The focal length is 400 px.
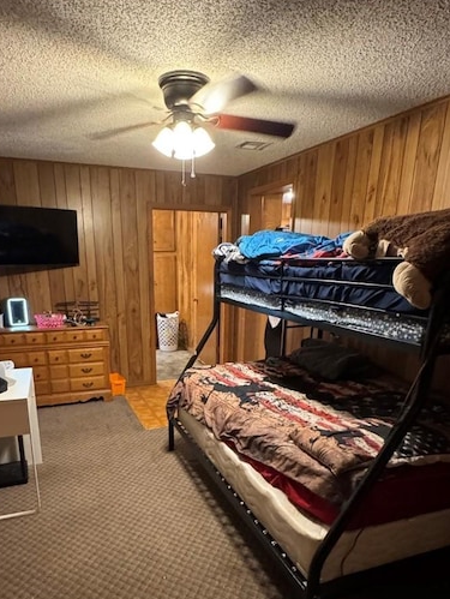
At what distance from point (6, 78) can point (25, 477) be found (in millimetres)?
2419

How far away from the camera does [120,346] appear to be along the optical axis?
4.60m

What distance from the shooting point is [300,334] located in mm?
3840

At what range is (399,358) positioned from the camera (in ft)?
9.46

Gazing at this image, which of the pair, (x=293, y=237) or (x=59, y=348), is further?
(x=59, y=348)

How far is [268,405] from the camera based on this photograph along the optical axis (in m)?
2.22

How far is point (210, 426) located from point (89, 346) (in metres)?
2.21

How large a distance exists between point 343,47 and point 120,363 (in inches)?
141

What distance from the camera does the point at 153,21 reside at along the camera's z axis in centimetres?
183

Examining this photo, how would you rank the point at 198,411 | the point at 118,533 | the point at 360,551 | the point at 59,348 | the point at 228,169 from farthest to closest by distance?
the point at 228,169 → the point at 59,348 → the point at 198,411 → the point at 118,533 → the point at 360,551

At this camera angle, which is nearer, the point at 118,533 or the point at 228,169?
the point at 118,533

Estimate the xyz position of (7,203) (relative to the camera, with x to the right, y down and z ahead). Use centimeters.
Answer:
(-217, -89, 406)

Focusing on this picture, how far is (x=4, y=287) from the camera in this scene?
4077 millimetres

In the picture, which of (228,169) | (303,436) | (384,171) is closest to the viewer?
(303,436)

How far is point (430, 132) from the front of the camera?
111 inches

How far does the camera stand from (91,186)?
438 cm

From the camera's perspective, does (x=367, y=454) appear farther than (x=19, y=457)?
No

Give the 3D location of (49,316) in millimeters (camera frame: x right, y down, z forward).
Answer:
(-1857, 219, 4103)

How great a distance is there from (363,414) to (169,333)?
4663mm

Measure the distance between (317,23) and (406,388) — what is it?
1996mm

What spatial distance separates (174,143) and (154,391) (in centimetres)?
287

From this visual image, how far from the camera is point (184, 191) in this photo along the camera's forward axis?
4.80m

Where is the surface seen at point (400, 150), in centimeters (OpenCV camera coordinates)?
(116, -93, 303)
